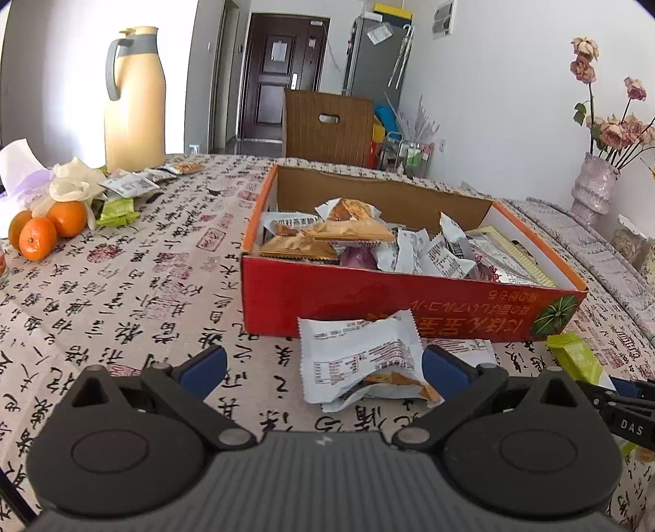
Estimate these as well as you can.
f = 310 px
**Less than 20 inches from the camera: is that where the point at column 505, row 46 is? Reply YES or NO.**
NO

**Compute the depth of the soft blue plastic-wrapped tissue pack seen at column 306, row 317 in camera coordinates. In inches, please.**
I don't see the soft blue plastic-wrapped tissue pack anywhere in the frame.

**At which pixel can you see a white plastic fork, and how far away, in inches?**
I can't spot any white plastic fork.

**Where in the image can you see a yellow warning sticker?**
I can't see the yellow warning sticker here.

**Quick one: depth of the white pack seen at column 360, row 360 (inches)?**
The white pack seen at column 360, row 360 sits about 7.0 inches away.

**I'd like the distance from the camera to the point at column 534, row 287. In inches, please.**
8.3 inches from the camera.

